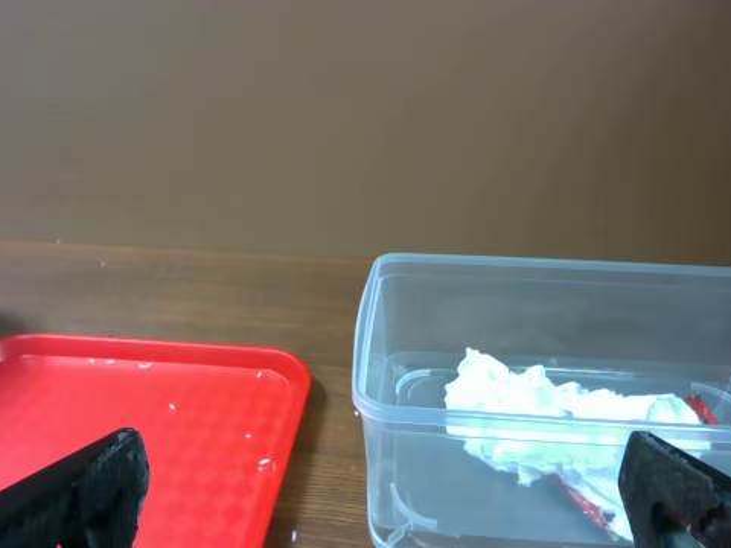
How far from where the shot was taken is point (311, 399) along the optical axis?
1.296 feet

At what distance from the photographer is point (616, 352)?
1.360 feet

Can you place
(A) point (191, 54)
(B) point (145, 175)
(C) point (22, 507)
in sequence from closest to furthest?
(C) point (22, 507)
(A) point (191, 54)
(B) point (145, 175)

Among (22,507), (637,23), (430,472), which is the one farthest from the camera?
(637,23)

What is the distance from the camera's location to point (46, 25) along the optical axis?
55.7 centimetres

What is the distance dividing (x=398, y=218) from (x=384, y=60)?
0.605ft

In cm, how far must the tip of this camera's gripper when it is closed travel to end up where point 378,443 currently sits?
16.5

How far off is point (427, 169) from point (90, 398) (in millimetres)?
413

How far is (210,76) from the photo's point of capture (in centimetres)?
56.5

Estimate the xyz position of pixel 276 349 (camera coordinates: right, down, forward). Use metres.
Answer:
(-0.075, 0.064, 0.424)

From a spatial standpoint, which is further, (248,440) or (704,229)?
(704,229)

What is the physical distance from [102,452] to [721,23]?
641 millimetres

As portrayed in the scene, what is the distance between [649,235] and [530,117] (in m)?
0.213

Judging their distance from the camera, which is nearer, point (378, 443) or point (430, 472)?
point (378, 443)

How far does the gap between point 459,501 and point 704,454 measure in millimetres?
140

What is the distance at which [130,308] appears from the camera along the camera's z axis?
1.707 feet

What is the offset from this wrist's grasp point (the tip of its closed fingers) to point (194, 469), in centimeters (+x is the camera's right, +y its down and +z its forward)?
(-11.5, 9.4, 23.2)

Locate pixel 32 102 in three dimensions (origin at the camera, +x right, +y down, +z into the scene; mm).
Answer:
(-398, -205, 601)

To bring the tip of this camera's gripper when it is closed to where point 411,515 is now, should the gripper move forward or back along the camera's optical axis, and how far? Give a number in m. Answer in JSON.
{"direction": "forward", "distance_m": 0.200}

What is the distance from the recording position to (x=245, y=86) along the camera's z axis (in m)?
0.566

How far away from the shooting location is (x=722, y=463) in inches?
9.14

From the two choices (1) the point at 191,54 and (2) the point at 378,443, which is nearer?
(2) the point at 378,443

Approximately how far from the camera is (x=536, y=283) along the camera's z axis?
38.6 centimetres

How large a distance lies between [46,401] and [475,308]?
34.3 centimetres

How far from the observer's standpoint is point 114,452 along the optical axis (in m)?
0.085

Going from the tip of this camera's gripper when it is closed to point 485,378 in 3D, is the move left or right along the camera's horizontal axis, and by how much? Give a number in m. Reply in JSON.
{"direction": "right", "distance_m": 0.087}

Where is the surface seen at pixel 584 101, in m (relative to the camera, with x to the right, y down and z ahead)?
(0.242, -0.191, 0.534)
